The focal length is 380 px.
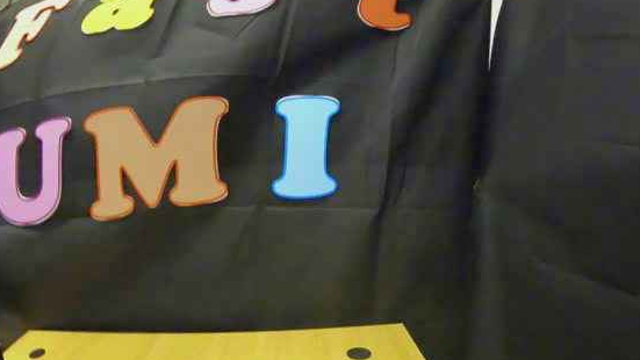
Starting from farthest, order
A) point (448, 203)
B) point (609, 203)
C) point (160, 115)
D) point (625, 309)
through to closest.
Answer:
point (448, 203), point (160, 115), point (609, 203), point (625, 309)

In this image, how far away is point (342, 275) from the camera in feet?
3.286

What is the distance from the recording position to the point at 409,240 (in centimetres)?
104.5

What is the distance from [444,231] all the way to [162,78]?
940mm

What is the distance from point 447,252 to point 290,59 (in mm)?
773

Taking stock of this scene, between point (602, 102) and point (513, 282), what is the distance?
22.92 inches

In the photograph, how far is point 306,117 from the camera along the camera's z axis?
1001 mm

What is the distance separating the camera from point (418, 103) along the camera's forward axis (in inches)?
41.38

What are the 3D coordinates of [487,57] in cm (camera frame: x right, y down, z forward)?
(48.6, -48.9, 110.7)

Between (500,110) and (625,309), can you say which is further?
(500,110)

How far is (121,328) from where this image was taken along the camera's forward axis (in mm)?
884

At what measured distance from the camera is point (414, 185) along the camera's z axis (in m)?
1.050

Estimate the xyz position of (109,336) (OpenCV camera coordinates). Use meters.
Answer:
(-0.598, 0.401, 0.849)

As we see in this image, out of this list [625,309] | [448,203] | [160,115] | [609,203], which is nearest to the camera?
[625,309]

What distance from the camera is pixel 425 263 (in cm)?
105.4

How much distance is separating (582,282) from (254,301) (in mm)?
813

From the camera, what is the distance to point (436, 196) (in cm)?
106.3

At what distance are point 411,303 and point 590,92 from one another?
2.727 ft

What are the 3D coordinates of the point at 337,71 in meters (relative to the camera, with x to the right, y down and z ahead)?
(0.032, -0.344, 1.021)

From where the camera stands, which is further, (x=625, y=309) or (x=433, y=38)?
(x=433, y=38)

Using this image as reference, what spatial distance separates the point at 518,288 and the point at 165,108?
1.064 meters

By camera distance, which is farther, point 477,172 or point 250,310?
point 477,172

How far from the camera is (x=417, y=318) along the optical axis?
3.425 feet
